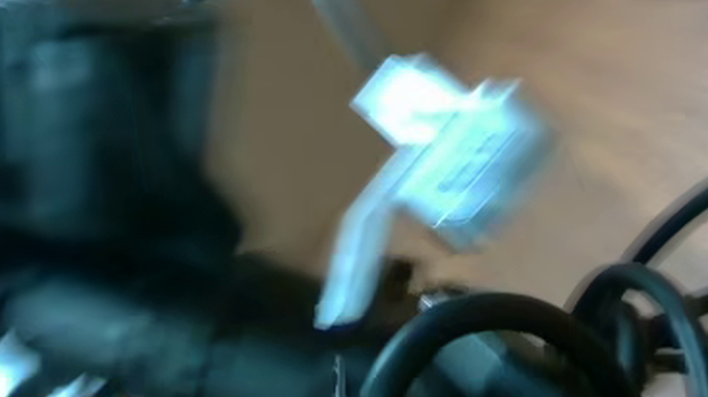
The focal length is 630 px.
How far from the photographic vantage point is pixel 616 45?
1.224 feet

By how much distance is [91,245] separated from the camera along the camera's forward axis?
17.9cm

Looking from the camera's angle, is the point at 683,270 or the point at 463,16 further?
the point at 463,16

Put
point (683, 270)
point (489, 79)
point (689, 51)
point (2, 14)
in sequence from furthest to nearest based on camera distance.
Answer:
point (489, 79)
point (689, 51)
point (683, 270)
point (2, 14)

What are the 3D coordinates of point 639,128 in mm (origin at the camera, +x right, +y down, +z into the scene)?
(149, -37, 320)

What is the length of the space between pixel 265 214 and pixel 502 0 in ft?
1.310

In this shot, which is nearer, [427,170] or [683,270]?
[427,170]

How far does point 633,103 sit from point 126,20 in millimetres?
275

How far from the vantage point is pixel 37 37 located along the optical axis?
0.509 ft

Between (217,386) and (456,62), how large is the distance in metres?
0.537

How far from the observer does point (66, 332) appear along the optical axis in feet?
0.592

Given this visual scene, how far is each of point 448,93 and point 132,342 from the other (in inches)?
4.33

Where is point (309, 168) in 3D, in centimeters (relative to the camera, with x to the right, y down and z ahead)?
(-5.5, -3.9, 79.3)

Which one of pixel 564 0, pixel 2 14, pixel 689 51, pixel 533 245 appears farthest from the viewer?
pixel 564 0

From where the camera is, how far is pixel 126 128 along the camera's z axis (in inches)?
6.31

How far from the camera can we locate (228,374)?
0.558 feet

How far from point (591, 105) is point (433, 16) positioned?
0.392 meters

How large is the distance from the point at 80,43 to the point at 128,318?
0.076 meters

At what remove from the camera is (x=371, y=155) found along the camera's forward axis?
31.15 inches

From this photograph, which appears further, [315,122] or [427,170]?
[315,122]

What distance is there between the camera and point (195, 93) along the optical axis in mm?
167

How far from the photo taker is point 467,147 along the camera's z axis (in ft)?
0.519

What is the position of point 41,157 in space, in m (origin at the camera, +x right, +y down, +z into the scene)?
(-0.082, -0.011, 0.165)
